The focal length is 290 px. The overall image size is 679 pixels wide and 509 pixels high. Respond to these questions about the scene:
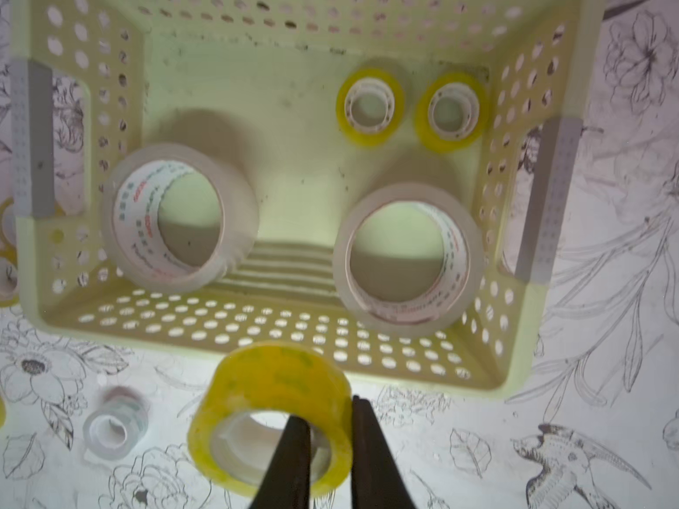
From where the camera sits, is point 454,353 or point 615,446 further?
point 615,446

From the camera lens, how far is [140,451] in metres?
0.279

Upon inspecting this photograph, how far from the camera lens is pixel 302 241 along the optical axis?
24.1cm

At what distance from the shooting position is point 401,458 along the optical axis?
0.269 metres

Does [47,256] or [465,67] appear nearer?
[47,256]

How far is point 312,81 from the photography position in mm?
224

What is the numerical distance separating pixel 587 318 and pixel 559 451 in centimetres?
11.3

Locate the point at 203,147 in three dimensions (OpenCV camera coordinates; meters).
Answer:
(-0.109, -0.080, 0.233)

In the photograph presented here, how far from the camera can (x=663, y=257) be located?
9.28 inches

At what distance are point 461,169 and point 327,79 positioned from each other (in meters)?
0.122

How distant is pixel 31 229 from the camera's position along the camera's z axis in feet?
0.542

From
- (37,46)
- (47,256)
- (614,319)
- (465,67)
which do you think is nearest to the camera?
(37,46)

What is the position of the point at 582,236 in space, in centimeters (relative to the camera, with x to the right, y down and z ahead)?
(19.1, -1.3, 23.6)

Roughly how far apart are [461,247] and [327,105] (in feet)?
0.459

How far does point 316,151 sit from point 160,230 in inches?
5.68

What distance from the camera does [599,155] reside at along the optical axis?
22.7cm

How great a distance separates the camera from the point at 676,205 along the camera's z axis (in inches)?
9.06

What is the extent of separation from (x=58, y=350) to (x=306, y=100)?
306 mm

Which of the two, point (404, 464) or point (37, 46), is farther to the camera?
point (404, 464)

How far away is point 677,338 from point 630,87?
188 millimetres

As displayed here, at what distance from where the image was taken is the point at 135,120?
22.5cm

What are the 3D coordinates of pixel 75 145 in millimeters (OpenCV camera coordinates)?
(-220, -85, 240)

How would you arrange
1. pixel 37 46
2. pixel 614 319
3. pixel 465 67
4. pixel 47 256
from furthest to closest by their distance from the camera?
1. pixel 614 319
2. pixel 465 67
3. pixel 47 256
4. pixel 37 46
